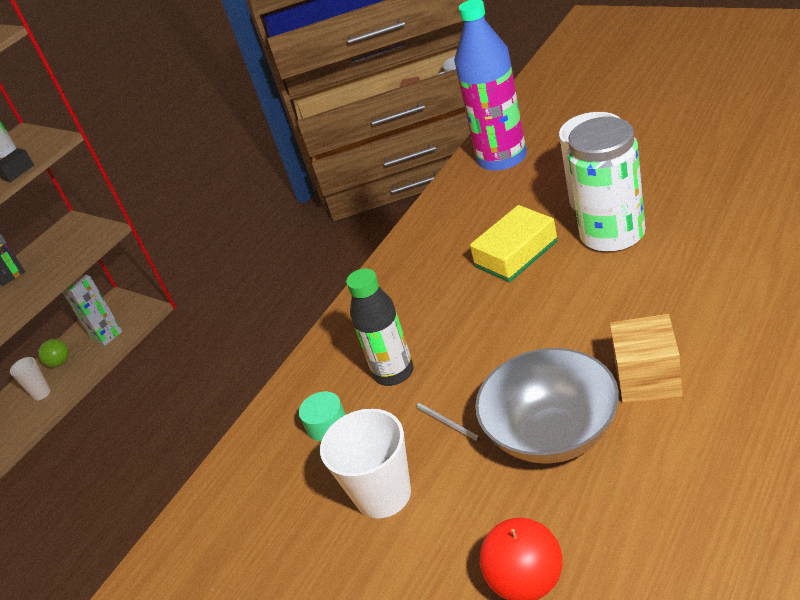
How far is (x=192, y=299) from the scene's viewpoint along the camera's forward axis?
2.64m

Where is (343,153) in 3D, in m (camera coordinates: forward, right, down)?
(2.545, -0.151, -0.392)

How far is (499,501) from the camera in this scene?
0.87 metres

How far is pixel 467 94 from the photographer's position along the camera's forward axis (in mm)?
1209

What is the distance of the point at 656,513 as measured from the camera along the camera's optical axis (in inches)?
32.32

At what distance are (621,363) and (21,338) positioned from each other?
221.4 cm

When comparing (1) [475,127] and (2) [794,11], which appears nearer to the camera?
(1) [475,127]

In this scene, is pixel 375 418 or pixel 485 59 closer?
pixel 375 418

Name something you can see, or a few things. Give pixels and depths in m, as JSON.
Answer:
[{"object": "cylinder", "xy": [320, 413], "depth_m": 0.971}, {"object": "sponge", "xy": [514, 243], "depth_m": 1.088}]

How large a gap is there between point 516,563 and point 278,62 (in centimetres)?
181.0

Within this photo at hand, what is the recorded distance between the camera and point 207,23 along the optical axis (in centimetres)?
412.7

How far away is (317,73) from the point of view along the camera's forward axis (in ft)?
8.31

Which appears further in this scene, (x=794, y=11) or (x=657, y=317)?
(x=794, y=11)

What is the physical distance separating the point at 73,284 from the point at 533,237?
5.487 feet

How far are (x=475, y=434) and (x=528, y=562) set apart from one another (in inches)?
7.72

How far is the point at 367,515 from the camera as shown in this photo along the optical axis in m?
0.89

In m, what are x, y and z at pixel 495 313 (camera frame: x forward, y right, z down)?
(1.061, 0.106, 0.015)

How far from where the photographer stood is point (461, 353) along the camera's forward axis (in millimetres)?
1026
